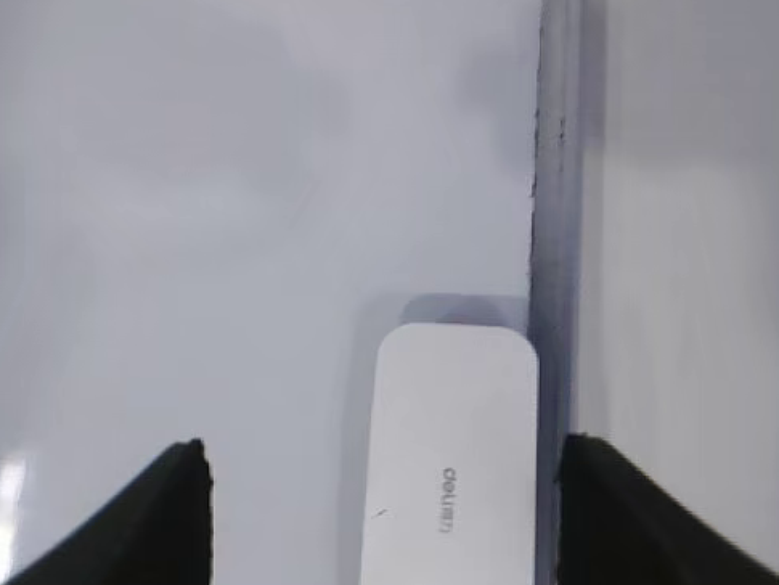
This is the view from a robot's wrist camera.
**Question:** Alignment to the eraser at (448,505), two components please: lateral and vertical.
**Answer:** 0.027 meters right / 0.103 meters down

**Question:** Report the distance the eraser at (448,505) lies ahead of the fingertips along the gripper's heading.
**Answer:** Around 0.129 meters

